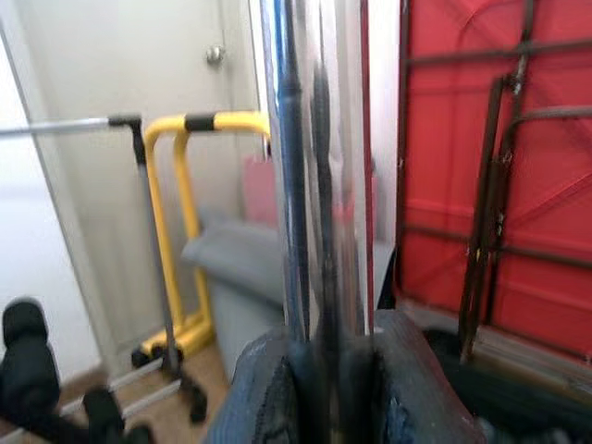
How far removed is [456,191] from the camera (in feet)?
3.09

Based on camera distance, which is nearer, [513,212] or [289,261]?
[289,261]

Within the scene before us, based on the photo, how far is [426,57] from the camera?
889 millimetres

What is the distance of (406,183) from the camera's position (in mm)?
1034

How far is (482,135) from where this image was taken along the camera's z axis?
0.86m

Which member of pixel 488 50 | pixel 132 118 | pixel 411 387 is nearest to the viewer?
pixel 411 387

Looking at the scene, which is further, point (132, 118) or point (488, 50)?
point (132, 118)

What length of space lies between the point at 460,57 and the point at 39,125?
99.3 centimetres

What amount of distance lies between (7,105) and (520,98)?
1161 mm

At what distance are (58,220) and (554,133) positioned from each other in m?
1.22

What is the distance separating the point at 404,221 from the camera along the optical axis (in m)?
1.07

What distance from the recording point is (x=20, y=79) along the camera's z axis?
0.91m

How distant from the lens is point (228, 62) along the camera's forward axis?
4.404 feet

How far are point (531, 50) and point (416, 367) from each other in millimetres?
878

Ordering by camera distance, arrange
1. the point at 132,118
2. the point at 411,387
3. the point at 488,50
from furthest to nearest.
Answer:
1. the point at 132,118
2. the point at 488,50
3. the point at 411,387

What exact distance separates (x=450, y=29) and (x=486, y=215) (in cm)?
42.3

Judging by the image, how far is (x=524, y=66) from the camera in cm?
75.0

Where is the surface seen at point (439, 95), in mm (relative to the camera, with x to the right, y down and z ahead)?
(339, -291, 895)

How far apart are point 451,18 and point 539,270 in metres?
0.60

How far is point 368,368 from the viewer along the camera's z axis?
73 millimetres

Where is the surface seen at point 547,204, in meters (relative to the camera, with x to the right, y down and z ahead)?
(0.541, -0.027, 0.813)

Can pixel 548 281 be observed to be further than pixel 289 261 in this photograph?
Yes

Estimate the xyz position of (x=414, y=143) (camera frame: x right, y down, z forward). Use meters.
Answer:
(0.305, -0.192, 0.979)
